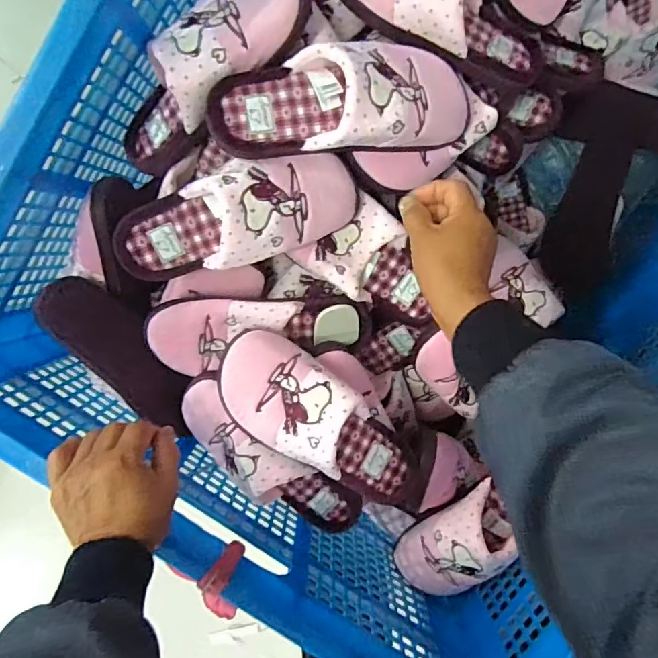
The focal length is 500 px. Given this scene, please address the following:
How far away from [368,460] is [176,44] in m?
0.444

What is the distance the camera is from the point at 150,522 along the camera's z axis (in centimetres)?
42.0

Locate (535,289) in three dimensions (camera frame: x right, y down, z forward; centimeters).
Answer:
(26.4, -5.0, 64.4)

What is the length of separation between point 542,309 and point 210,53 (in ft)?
1.558

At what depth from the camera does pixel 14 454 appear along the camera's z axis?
0.442m

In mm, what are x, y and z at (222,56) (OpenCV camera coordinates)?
(-94, -241, 445)

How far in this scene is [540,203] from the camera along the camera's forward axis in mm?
886

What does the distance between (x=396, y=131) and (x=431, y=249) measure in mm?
121

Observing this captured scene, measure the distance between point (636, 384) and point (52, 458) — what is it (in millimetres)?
445

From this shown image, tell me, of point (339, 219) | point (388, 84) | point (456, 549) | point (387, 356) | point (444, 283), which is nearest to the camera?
point (444, 283)

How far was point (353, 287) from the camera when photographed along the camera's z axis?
54.2 centimetres

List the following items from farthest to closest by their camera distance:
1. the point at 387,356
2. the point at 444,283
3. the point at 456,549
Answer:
the point at 387,356 > the point at 456,549 > the point at 444,283

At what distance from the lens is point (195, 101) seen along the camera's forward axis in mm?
467

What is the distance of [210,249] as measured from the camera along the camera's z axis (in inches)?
20.41

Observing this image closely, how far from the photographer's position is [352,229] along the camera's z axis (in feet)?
1.799

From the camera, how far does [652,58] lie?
771 mm

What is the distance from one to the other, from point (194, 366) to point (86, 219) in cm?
18.9

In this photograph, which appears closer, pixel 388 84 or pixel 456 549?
pixel 388 84

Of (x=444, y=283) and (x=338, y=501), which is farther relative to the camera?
(x=338, y=501)

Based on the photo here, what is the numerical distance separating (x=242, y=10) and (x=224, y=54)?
40 mm

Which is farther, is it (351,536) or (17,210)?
(351,536)

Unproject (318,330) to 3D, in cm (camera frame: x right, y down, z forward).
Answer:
(-1.2, 0.2, 56.3)

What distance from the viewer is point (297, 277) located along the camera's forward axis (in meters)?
0.583
